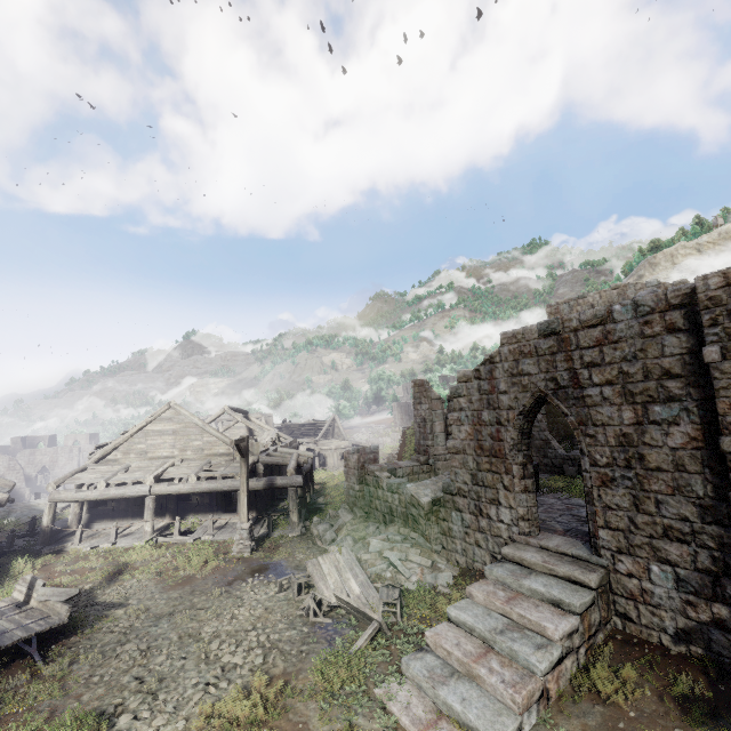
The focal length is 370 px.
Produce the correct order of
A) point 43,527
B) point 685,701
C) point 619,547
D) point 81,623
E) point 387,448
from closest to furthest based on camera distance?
point 685,701, point 619,547, point 81,623, point 43,527, point 387,448

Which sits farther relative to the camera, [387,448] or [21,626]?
[387,448]

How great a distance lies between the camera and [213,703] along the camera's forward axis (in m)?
7.17

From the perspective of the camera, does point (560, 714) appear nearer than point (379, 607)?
Yes

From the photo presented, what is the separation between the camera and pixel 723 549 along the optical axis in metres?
6.89

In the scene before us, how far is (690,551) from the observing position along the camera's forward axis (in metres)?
7.29

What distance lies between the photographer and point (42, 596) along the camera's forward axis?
33.0ft

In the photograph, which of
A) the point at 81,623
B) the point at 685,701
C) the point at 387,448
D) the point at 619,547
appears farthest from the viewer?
the point at 387,448

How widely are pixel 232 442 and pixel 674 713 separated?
534 inches

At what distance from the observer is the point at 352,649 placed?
826cm

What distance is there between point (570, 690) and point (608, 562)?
111 inches

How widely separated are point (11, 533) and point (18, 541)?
1695 millimetres

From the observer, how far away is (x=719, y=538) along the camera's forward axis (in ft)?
22.8

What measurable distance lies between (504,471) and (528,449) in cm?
97

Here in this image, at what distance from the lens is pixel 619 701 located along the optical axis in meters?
6.47

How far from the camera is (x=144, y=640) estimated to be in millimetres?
9406

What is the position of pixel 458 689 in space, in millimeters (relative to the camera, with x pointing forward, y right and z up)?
(6914, 1761, -6125)

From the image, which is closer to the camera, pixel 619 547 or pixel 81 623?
pixel 619 547

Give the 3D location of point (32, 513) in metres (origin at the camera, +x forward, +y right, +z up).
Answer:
(22.83, -20.79, -9.24)

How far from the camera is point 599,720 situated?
6332 millimetres

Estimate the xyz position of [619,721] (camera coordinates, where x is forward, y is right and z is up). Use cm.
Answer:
(626, 435, -609)

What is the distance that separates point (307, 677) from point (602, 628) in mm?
6529

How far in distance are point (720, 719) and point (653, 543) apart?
2717 mm
